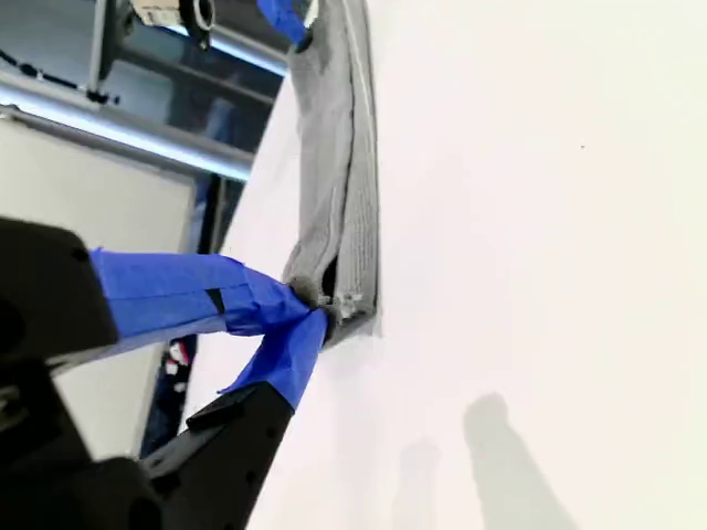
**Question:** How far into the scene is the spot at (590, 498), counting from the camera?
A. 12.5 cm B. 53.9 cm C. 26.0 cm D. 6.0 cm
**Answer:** A

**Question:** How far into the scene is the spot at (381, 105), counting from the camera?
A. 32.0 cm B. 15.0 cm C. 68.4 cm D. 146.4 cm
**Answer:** A

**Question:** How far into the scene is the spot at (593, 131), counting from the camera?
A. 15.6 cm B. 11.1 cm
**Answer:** A

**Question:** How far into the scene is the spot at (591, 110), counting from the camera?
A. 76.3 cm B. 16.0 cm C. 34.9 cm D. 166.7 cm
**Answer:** B

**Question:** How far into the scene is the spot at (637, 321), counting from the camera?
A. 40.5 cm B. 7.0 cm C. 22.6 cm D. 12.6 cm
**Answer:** D

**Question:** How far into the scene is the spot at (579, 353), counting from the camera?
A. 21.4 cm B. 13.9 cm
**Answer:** B

